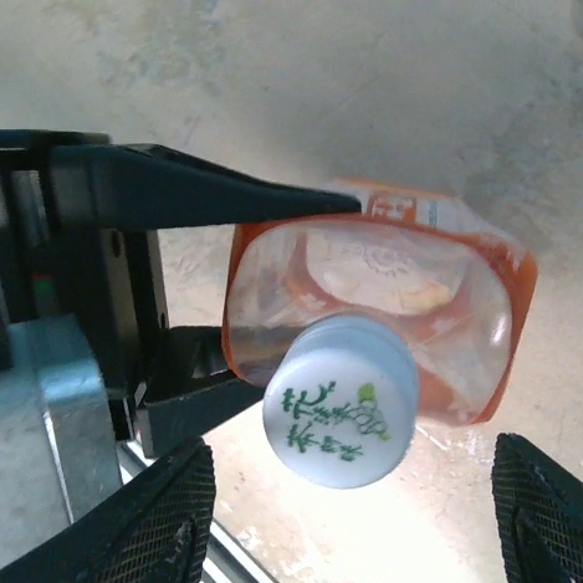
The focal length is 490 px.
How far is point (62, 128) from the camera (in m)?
0.442
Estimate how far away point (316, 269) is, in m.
0.144
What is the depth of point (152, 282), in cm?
18.1
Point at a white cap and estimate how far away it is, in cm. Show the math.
Position in the image: (342, 392)
Edges: (307, 479), (383, 326)
Size in pixels = sqrt((383 - 307)**2 + (479 - 326)**2) = 171 px
True size ~ 3.3 cm
Distance = focal length * true size / size in pixels = 490 * 3.3 / 171 = 9.5 cm
